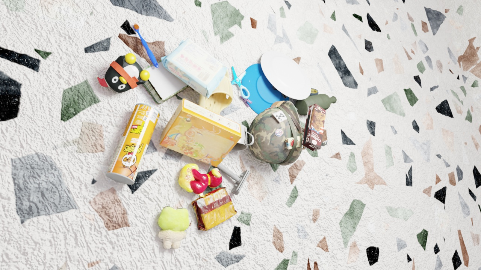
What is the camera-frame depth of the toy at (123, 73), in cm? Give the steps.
Edge pixels: (101, 85), (135, 57)
True span across the view ~ 12.6 cm
Span in pixels = sqrt((135 - 101)**2 + (85 - 57)**2) = 44 px
Focal length ~ 340 px
Distance = focal length * true span / span in pixels = 340 * 12.6 / 44 = 97.4 cm
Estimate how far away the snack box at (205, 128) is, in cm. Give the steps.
Edge pixels: (169, 120), (231, 149)
True span across the view ~ 20.6 cm
Span in pixels = sqrt((231 - 169)**2 + (149 - 120)**2) = 68 px
Distance = focal length * true span / span in pixels = 340 * 20.6 / 68 = 103.0 cm
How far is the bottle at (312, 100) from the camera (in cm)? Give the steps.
Edge pixels: (296, 108), (335, 97)
True span across the view ~ 16.5 cm
Span in pixels = sqrt((335 - 296)**2 + (108 - 97)**2) = 41 px
Distance = focal length * true span / span in pixels = 340 * 16.5 / 41 = 136.8 cm
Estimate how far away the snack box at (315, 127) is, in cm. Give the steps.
Edge pixels: (318, 105), (312, 150)
True span across the view ~ 14.5 cm
Span in pixels = sqrt((318 - 312)**2 + (150 - 105)**2) = 45 px
Distance = focal length * true span / span in pixels = 340 * 14.5 / 45 = 109.6 cm
